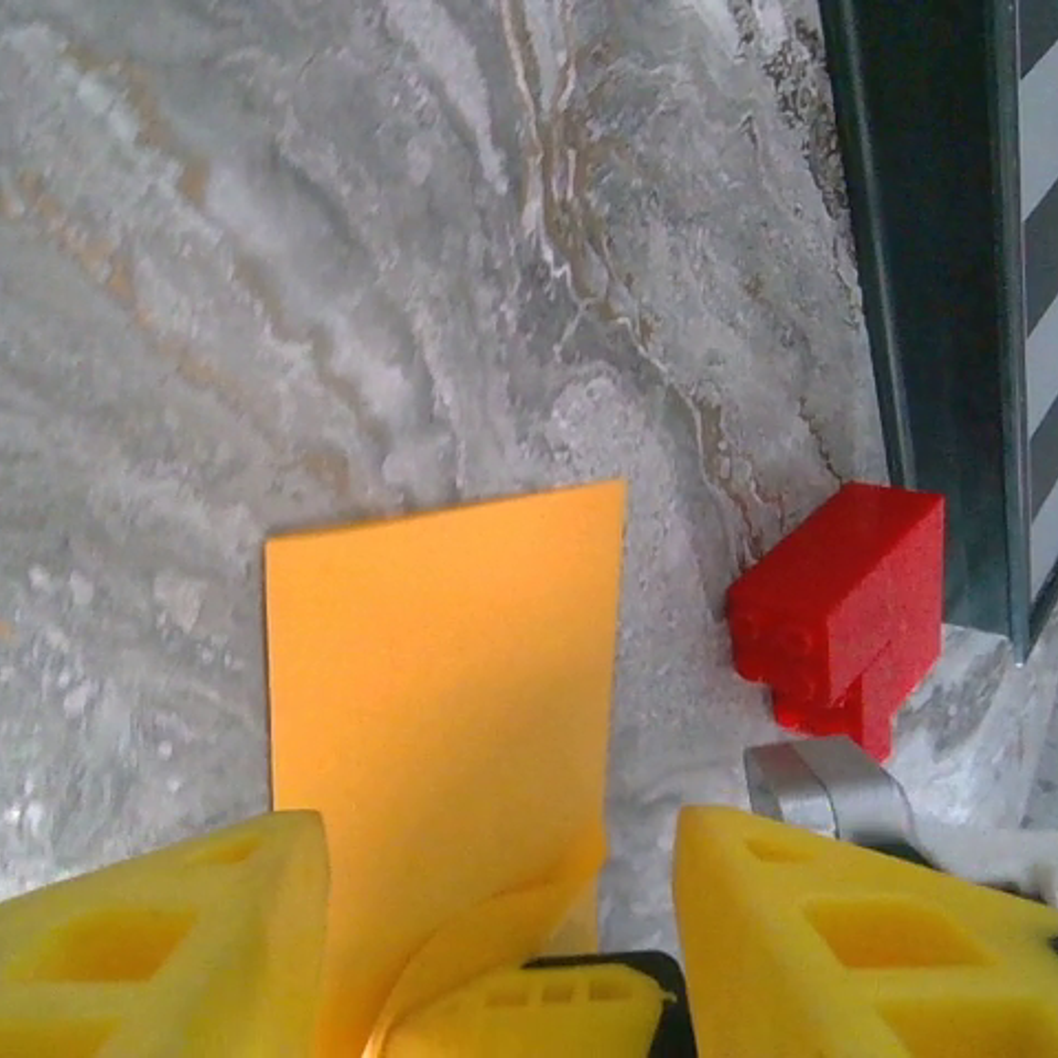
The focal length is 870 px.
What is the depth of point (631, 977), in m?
0.201
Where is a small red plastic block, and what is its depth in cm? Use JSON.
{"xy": [838, 611], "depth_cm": 23.8}
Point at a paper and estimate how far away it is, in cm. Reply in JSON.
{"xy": [441, 644], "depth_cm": 18.2}
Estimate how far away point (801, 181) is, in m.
0.240
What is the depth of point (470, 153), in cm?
16.1
